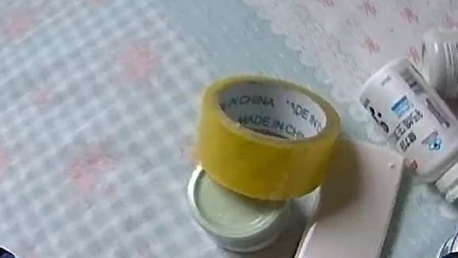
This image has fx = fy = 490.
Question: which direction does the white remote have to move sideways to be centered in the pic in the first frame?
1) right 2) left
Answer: 2

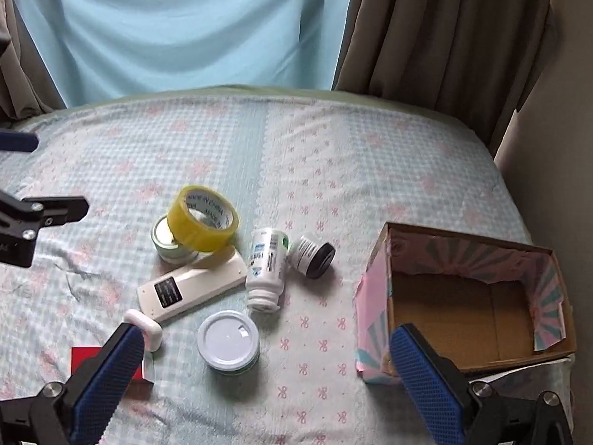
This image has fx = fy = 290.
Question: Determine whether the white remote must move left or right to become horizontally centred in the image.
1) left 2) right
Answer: 2

